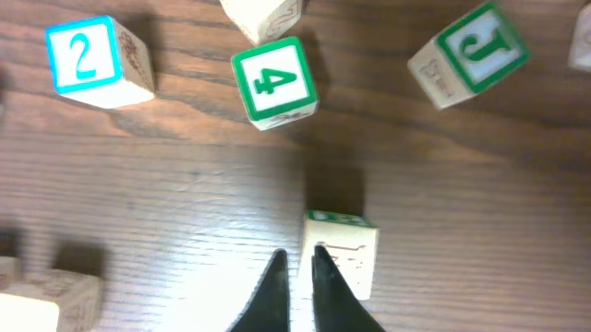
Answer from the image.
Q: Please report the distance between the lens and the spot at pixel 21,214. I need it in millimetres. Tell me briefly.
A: Roughly 157 mm.
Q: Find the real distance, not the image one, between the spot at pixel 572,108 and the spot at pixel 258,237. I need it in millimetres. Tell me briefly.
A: roughly 174 mm
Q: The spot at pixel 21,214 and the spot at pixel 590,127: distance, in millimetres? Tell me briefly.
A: approx 299 mm
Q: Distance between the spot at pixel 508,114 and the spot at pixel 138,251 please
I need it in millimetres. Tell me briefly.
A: I'd say 204 mm.
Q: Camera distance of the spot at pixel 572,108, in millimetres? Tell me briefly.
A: Somewhere near 152 mm.
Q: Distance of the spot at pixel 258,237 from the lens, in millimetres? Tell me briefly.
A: The spot at pixel 258,237 sits about 155 mm away.
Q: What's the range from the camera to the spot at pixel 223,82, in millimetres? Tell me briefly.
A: Looks like 155 mm.
